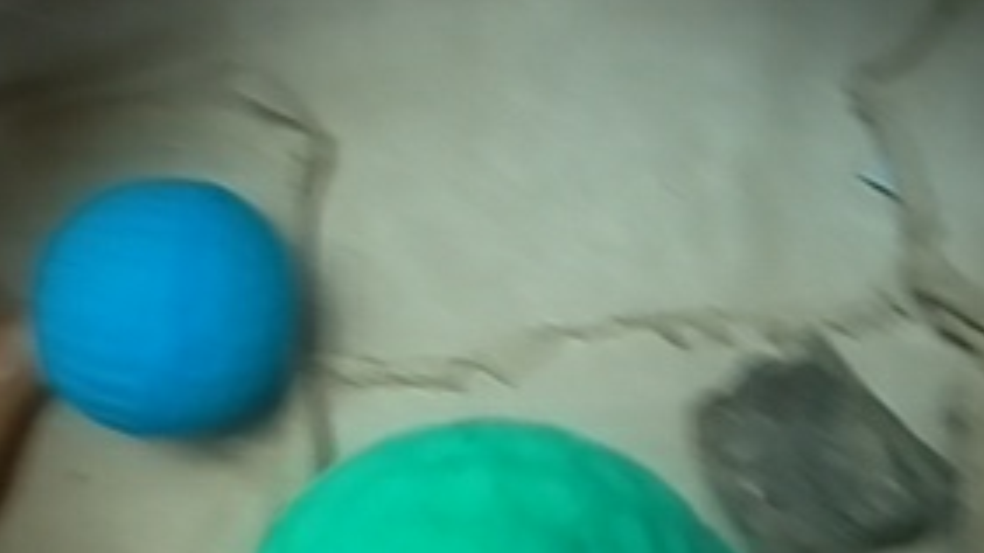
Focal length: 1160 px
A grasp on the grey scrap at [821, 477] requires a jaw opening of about 29 millimeters.
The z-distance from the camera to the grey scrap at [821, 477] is 165 millimeters.
